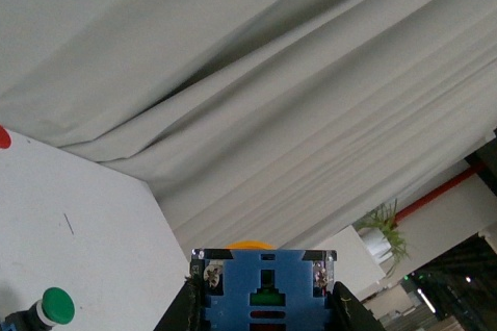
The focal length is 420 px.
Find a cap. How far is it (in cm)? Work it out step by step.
Position in the image: (56, 302)
Opposite edges: (44, 292), (72, 319)
Size in the image = √((72 − 44)² + (319 − 292)²) = 39 px
Actual size ≈ 3.6 cm
Depth = focal length × actual size ÷ size in the image = 420 × 3.6 ÷ 39 = 38.8 cm
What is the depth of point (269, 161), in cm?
100.4
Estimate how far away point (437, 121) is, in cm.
138.0
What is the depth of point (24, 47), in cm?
48.5
